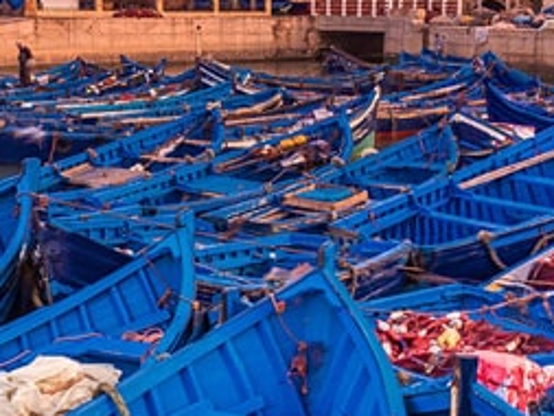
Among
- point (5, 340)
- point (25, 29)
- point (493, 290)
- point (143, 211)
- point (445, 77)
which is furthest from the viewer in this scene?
point (25, 29)

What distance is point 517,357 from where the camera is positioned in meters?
7.22

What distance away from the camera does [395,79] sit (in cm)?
2858

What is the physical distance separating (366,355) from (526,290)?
371 cm

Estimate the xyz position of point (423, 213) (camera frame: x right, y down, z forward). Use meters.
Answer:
(1.69, 0.07, 12.22)

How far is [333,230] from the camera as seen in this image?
1082 centimetres

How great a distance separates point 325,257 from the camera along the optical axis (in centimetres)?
679

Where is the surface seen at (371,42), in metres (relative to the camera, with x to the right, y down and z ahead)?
(4.13, -7.22, 46.68)

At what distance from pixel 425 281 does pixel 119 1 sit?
41.5m

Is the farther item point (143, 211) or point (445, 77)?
point (445, 77)

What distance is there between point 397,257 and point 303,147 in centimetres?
658

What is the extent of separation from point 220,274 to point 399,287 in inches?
79.7

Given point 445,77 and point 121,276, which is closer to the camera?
point 121,276

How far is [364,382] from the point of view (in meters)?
6.08

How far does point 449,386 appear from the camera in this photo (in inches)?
239

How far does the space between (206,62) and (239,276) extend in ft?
62.5

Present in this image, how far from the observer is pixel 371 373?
6031 mm

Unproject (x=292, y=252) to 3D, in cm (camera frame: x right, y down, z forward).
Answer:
(15, 45, 1048)

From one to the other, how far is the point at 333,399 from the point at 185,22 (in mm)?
39007

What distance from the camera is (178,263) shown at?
8225 mm

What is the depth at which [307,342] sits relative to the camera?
654cm

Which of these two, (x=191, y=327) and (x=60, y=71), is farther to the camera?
(x=60, y=71)

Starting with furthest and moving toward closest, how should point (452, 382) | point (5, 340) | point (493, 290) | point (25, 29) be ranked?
1. point (25, 29)
2. point (493, 290)
3. point (5, 340)
4. point (452, 382)
